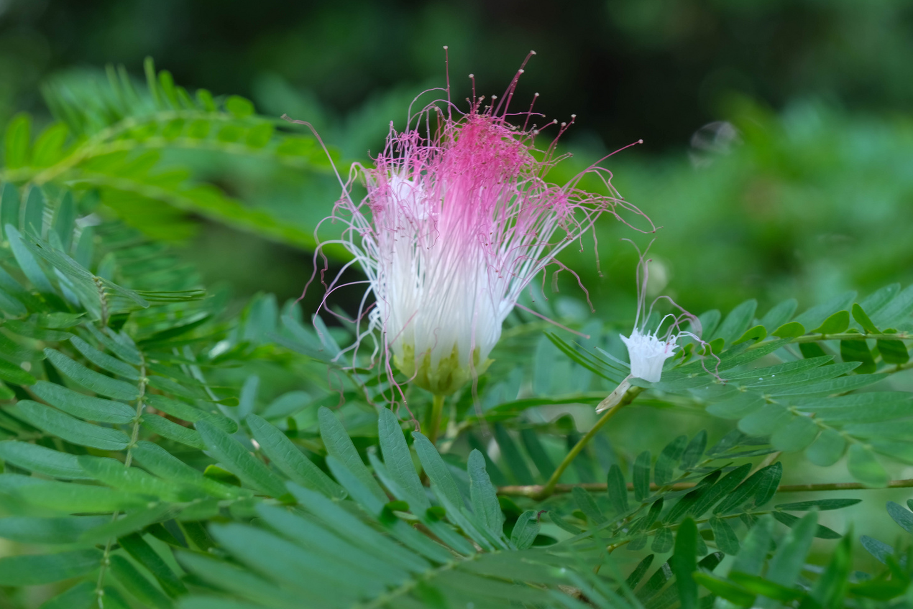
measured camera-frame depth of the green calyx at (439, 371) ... 15.2 centimeters
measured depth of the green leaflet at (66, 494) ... 11.6 centimeters
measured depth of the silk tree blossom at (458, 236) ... 15.5 centimeters
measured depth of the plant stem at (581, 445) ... 14.4 centimeters
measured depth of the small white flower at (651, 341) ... 14.1 centimeters
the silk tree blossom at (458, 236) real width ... 4.5 centimeters
